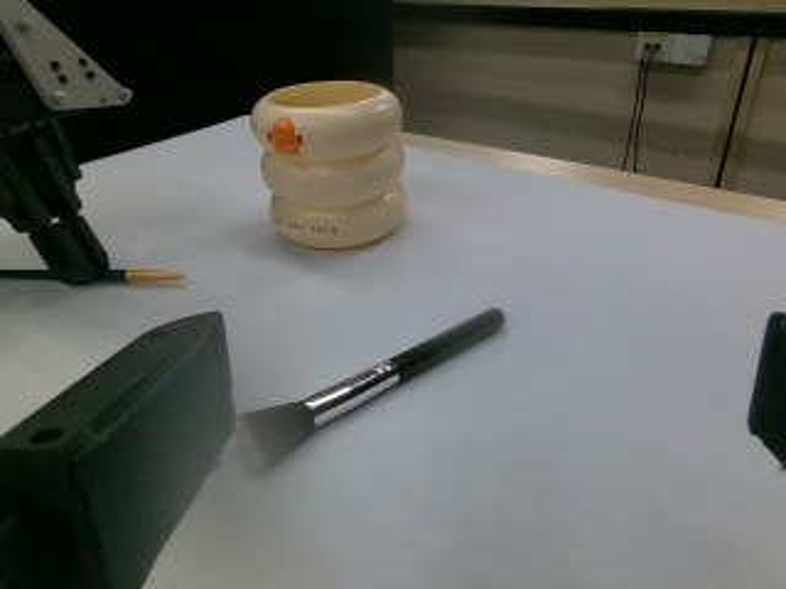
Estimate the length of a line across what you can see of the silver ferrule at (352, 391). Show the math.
Physical size: about 4.3 cm
Edges: (312, 412), (396, 370)
Apparent size = sqrt((396 - 312)^2 + (412 - 370)^2) = 94 px
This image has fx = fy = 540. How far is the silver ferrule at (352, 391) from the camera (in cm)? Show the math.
Depth = focal length * physical size / apparent size = 540 * 4.3 / 94 = 24.7 cm
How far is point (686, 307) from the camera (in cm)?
30.9
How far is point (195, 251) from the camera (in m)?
0.387
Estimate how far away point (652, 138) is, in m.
1.452
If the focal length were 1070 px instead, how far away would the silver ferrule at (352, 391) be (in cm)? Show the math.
Depth = focal length * physical size / apparent size = 1070 * 4.3 / 94 = 48.9 cm
